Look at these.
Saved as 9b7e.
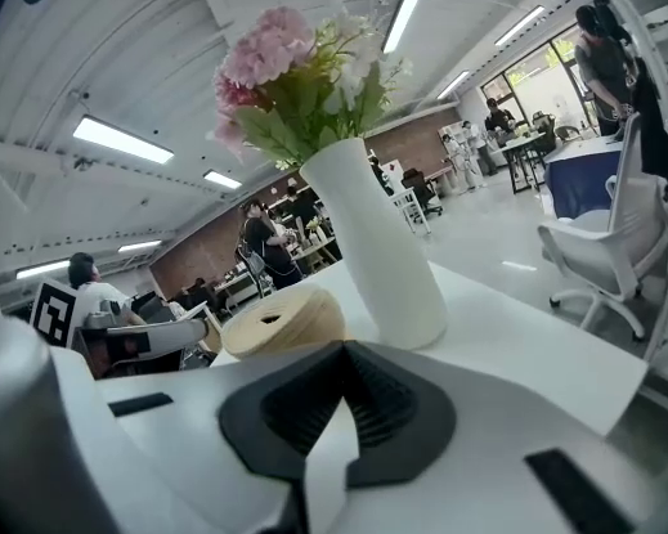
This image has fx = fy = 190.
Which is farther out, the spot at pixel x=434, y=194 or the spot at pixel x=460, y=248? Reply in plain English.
That's the spot at pixel x=434, y=194.
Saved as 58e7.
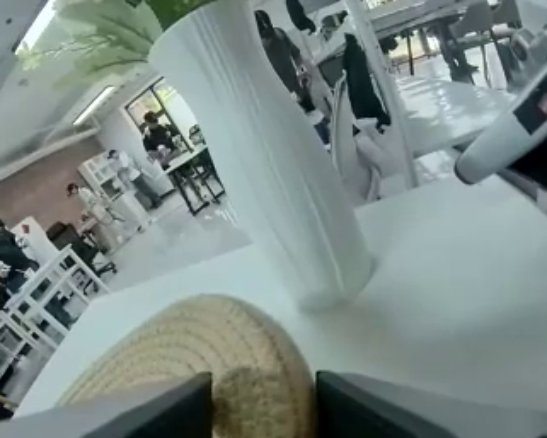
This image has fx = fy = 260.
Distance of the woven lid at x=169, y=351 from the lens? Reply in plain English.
Roughly 0.11 m from the viewpoint.
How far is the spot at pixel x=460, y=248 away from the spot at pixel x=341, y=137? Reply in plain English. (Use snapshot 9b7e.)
Looks like 2.37 m.
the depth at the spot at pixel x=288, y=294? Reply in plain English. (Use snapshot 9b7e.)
About 0.35 m.
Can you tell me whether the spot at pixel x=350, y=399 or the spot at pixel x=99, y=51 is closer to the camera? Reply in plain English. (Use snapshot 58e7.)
It looks like the spot at pixel x=350, y=399 is nearer.
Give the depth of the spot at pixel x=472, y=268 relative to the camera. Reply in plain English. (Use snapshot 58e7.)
About 0.18 m.
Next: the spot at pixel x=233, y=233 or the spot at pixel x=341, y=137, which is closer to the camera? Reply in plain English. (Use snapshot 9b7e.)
The spot at pixel x=341, y=137 is nearer the lens.
